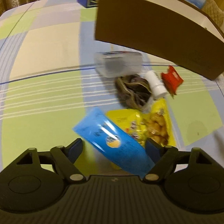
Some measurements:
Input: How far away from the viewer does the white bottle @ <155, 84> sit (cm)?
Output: 20.1 centimeters.
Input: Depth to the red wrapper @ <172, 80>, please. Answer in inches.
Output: 8.4 inches.
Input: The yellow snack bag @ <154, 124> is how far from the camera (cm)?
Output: 17.4 centimeters.
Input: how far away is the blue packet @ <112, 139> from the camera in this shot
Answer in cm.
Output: 15.3 centimeters.
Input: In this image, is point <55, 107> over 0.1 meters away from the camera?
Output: Yes.
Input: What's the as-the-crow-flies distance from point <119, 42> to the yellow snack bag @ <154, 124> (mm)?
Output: 188 millimeters.
